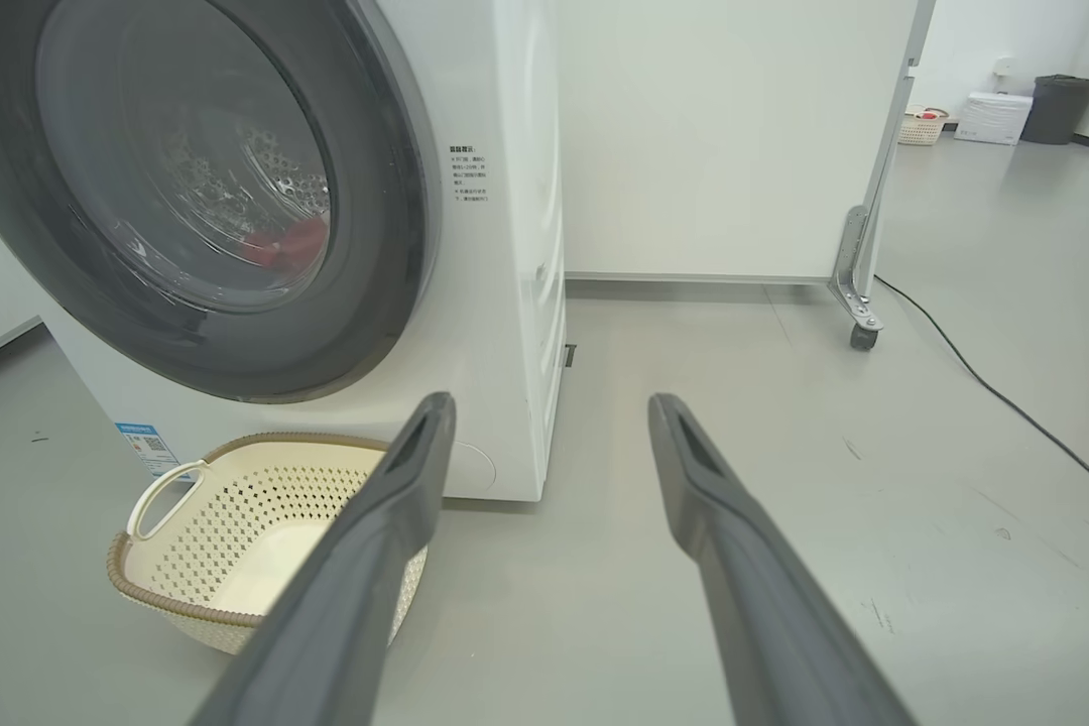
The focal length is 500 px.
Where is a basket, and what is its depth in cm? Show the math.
Pixel: (207, 568)
Edge pixels: (161, 613), (294, 434)
Span in pixels = sqrt((294 - 161)^2 + (613 - 434)^2) = 223 px
True span ≈ 24.0 cm
Distance from the camera = focal length * true span / span in pixels = 500 * 24.0 / 223 = 53.8 cm
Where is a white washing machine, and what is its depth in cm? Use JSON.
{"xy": [368, 283], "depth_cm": 44.2}
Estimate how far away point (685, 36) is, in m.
0.828
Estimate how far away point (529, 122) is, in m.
0.506
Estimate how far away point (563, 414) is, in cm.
86.1
